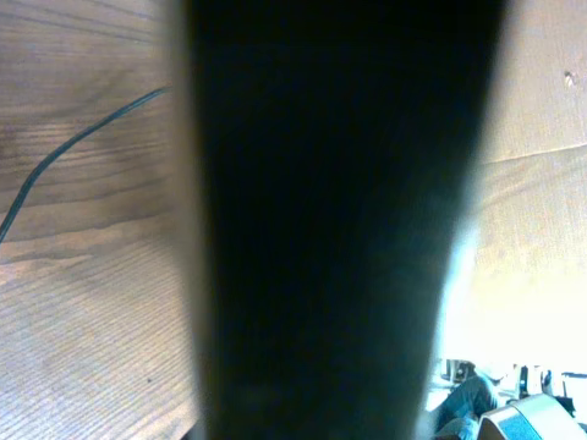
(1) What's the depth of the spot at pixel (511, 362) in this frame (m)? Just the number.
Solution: 0.797
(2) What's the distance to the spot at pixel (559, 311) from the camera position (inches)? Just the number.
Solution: 28.7
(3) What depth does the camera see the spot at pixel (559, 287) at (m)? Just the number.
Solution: 0.720
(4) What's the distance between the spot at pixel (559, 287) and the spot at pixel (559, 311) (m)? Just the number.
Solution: 0.046
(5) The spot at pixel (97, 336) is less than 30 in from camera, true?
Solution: yes
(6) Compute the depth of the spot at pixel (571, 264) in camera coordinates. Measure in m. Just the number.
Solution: 0.701
